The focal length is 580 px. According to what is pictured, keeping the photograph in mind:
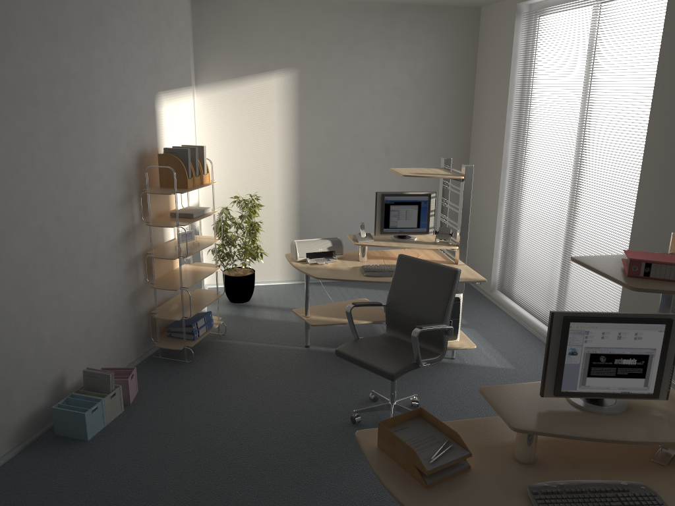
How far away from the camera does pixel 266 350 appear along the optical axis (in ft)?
16.2

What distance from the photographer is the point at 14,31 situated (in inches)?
128

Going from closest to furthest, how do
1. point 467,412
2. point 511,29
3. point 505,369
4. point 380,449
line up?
point 380,449 → point 467,412 → point 505,369 → point 511,29

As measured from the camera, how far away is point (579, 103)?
4886 mm

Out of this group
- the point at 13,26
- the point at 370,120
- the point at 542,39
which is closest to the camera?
the point at 13,26

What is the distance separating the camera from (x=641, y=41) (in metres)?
4.15

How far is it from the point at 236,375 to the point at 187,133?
216cm

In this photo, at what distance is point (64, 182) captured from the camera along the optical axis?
3737 millimetres

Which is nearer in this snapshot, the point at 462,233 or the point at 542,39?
the point at 462,233

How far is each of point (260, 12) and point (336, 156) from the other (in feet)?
5.37

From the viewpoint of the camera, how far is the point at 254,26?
584cm

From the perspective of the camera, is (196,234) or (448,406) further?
(196,234)

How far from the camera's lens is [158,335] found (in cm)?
484

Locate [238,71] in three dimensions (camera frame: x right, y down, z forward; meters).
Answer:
(-1.00, -1.84, 5.92)

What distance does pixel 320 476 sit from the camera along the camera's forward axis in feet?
11.0

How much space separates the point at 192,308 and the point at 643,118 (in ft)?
12.2

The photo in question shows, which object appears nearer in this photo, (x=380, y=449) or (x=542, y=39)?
(x=380, y=449)

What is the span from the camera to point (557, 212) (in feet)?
16.7

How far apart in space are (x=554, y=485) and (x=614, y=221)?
2740 millimetres

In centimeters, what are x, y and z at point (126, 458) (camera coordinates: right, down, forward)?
(-126, 122, 349)

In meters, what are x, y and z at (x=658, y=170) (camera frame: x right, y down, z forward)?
(2.07, -0.53, 3.77)

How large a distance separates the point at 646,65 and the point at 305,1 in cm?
333

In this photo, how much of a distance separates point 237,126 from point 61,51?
2548 mm
